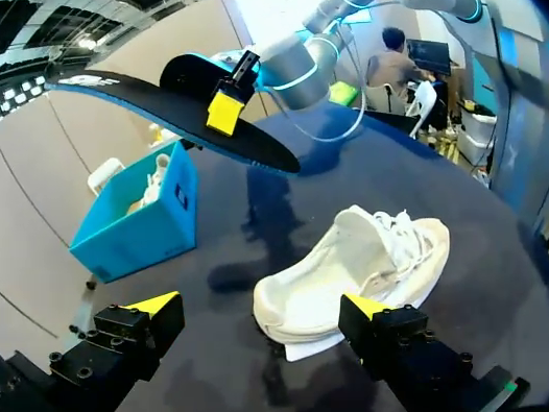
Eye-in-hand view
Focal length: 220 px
the spot at pixel (193, 203)-the spot at pixel (219, 92) closer to camera	The spot at pixel (219, 92).
the spot at pixel (237, 134) range from camera	177 mm.
distance between the spot at pixel (387, 101) and the spot at pixel (360, 124)	1285 mm.
Euclidean distance the spot at pixel (237, 134) to the spot at pixel (188, 231)	318 mm.
lens-to-spot at pixel (360, 124) distance	668 mm.
far object the spot at pixel (387, 101) vs the spot at pixel (154, 112)	The spot at pixel (387, 101).
distance camera to the spot at pixel (188, 231)	435 mm.
